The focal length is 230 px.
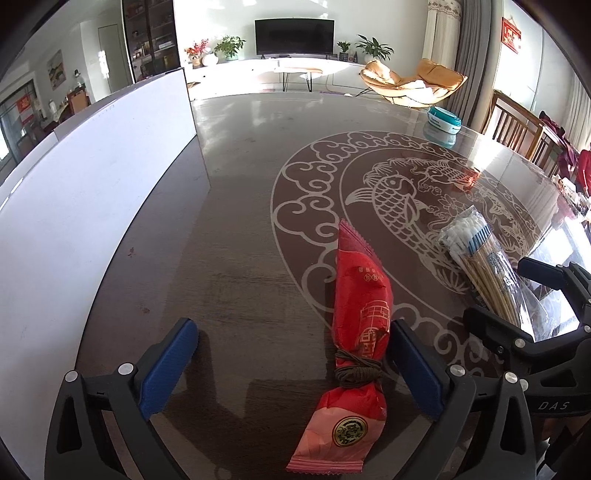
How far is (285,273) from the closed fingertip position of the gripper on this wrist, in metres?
0.025

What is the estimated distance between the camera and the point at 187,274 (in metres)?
0.135

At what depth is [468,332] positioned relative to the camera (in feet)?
0.349

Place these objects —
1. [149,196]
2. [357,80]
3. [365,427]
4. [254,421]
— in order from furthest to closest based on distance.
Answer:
[357,80]
[149,196]
[254,421]
[365,427]

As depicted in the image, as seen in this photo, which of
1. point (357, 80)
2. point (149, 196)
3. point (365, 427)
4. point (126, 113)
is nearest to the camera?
point (365, 427)

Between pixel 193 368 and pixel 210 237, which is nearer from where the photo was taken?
pixel 193 368

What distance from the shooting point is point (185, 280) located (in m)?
0.132

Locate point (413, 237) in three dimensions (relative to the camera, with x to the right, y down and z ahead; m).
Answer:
(0.092, -0.014, 0.152)

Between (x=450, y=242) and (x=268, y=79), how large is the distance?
271.4 cm

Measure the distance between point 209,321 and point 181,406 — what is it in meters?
0.051

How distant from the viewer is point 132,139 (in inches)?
5.51

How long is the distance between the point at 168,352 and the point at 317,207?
0.138 meters

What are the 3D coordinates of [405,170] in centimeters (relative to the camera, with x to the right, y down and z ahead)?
(12.2, -9.1, 20.6)

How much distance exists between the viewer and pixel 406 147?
241 millimetres

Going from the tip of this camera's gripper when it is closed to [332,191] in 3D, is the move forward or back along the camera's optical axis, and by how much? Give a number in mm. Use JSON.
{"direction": "forward", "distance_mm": 49}

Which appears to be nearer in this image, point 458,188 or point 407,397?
point 407,397

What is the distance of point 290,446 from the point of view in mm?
79

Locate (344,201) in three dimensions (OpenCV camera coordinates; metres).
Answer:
(0.043, -0.043, 0.172)

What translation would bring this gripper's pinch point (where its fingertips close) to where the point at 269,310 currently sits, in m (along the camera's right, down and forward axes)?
(-0.011, -0.005, -0.009)

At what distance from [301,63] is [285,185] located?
2580mm

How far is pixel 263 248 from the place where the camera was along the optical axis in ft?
0.478

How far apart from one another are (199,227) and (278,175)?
0.272ft

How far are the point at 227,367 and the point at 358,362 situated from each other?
6.4 centimetres

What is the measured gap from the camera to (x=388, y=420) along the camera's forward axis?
0.274ft

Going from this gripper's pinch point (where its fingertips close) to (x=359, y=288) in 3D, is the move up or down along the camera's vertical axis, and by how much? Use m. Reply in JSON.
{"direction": "up", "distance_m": 0.021}

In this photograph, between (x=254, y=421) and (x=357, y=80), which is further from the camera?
(x=357, y=80)

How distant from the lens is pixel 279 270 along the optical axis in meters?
0.136
